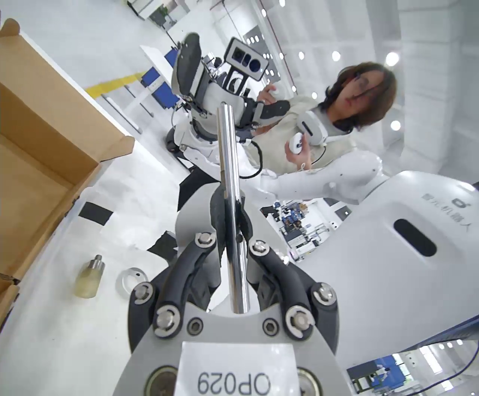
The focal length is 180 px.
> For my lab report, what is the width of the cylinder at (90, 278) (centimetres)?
2.9 centimetres
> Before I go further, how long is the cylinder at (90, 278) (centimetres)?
5.6 centimetres
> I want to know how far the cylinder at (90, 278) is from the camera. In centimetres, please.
23.0 centimetres
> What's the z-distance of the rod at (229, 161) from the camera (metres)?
0.125 metres
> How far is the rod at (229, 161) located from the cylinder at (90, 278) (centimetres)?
25.2 centimetres
